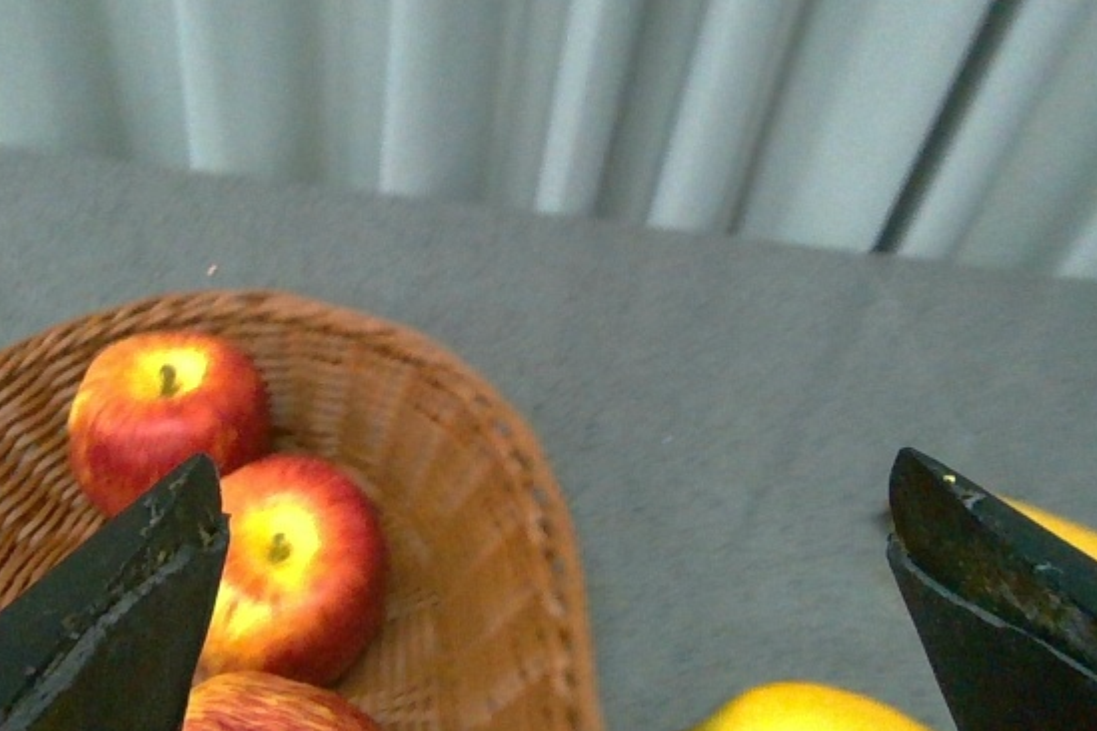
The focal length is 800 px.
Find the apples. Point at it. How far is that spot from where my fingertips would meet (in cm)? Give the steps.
Where the fingertips would meet: at (538, 463), depth: about 10.2 cm
Apples: at (166, 402), depth: about 26.9 cm
Forward = object depth - fingertip depth = 26.9 - 10.2 = 16.7 cm
Right of the fingertips: about -11.1 cm
Down from the fingertips: about 1.5 cm
Total distance = sqrt(forward^2 + right^2 + down^2) = sqrt(16.7^2 + (-11.1)^2 + 1.5^2) = 20.1 cm
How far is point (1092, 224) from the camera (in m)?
0.56
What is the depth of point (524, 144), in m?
0.56
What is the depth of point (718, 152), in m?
0.53
